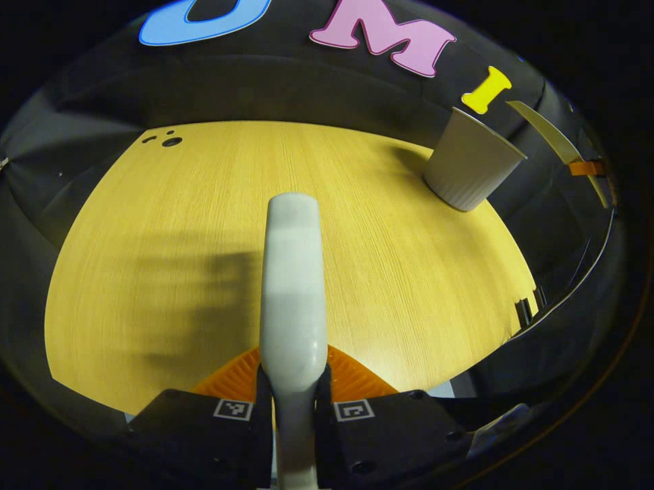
**Is it the case that the point at (195, 216) is closer to the camera than the pale handle @ (291, 285)? Format: JSON**
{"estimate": false}

**Camera distance of the point at (365, 303) (cm)? Format: JSON**
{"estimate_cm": 27.9}

**Looking from the camera, how much further away is the point at (408, 378) than the point at (306, 339) (cm)? Format: JSON**
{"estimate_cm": 12.3}

**Ranking the point at (473, 268) and the point at (381, 128) by distance from the camera, which comes out farther? Format: JSON**
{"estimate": "point at (381, 128)"}

**Report the depth value at the point at (215, 111). Measure in cm. Format: JSON**
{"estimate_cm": 45.7}

**Compute the norm of the vector from the pale handle @ (291, 285) to the point at (306, 339). Measure in cm. Format: JSON**
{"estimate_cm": 3.4}

